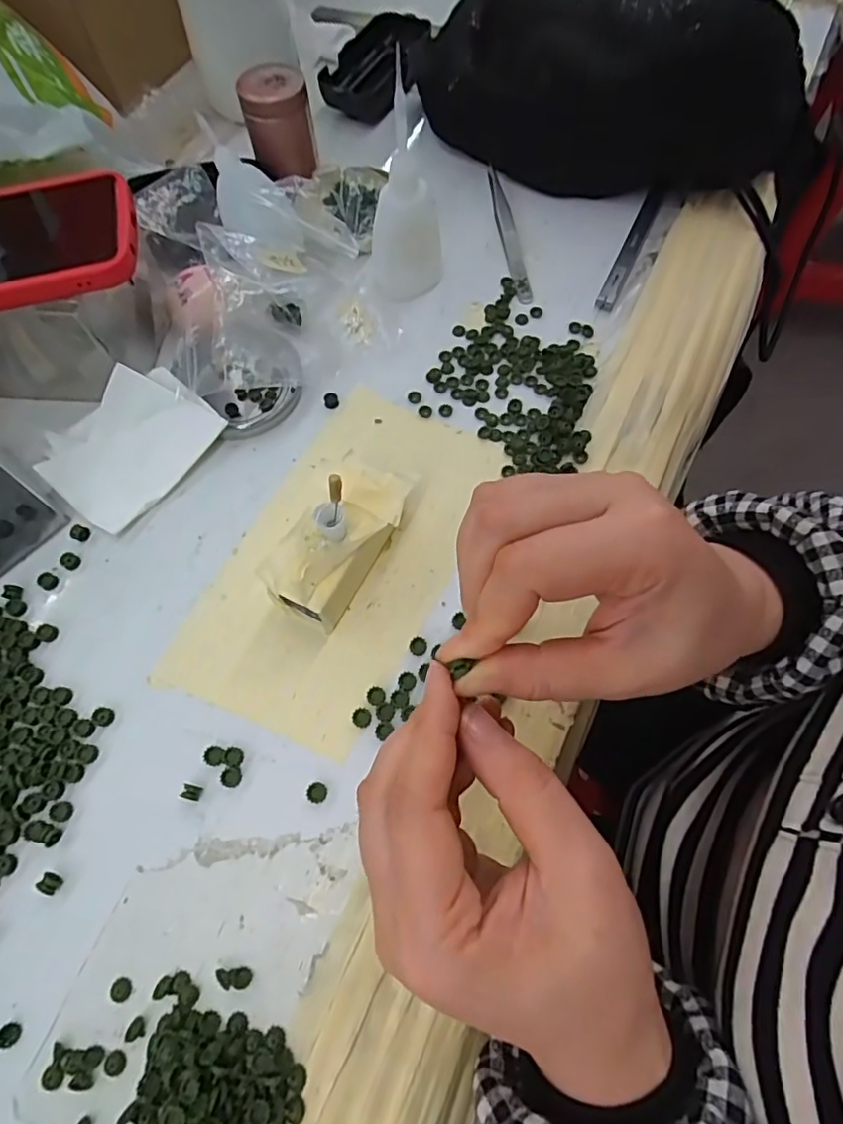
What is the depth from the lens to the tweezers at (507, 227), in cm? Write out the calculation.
Edges: (490, 167), (527, 304)
Real size parallel to the image plane ≈ 9.8 cm
Apparent size = √((527 − 490)² + (304 − 167)²) = 142 px
Focal length ≈ 580 px
Depth = focal length × real size ÷ apparent size = 580 × 9.8 ÷ 142 = 40.0 cm
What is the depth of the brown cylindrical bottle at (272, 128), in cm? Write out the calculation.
Edges: (265, 64), (293, 176)
Real size parallel to the image plane ≈ 7.9 cm
Apparent size = √((293 − 265)² + (176 − 64)²) = 115 px
Depth = focal length × real size ÷ apparent size = 580 × 7.9 ÷ 115 = 39.8 cm
